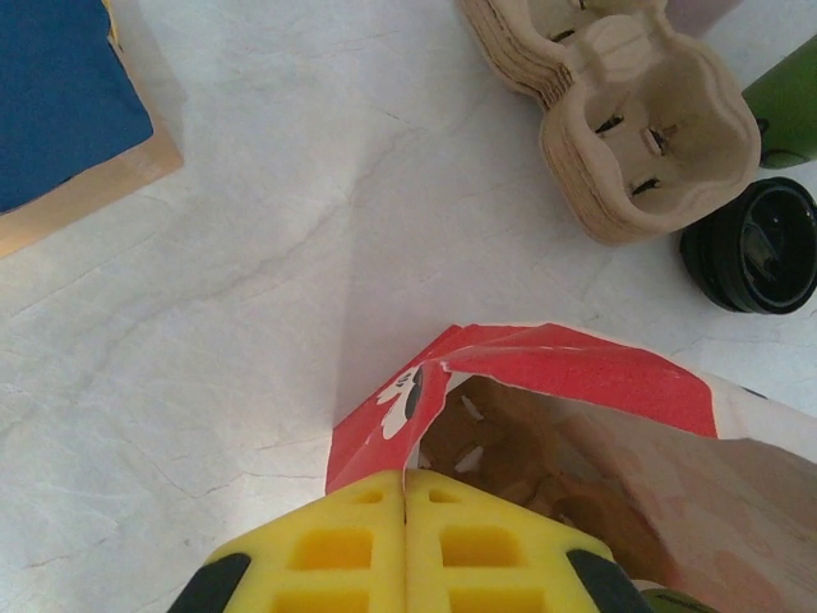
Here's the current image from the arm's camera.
[request] False or true: from the camera, it is false that the brown carrier at (511,466) is right of the loose lid at (766,244)?
[reply] True.
[request] If the robot's rightward approach in the camera view was meant to end in line with the brown carrier at (511,466), which error did it make, overshot or stopped short?
[reply] Stopped short.
[request] To reach the loose lid at (766,244) from the image centre, should the gripper move towards or away from the image's left edge?
[reply] Away from.
